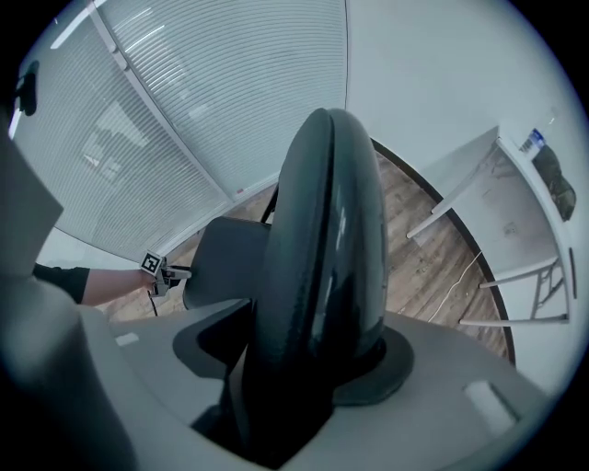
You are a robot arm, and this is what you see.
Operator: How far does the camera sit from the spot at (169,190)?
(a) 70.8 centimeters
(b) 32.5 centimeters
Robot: (a) 70.8 centimeters
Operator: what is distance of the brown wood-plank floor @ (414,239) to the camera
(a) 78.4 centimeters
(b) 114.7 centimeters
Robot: (a) 78.4 centimeters
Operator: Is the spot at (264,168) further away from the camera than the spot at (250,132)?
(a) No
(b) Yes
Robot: (b) Yes
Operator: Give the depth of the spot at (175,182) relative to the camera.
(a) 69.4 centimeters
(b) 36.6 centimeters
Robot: (a) 69.4 centimeters
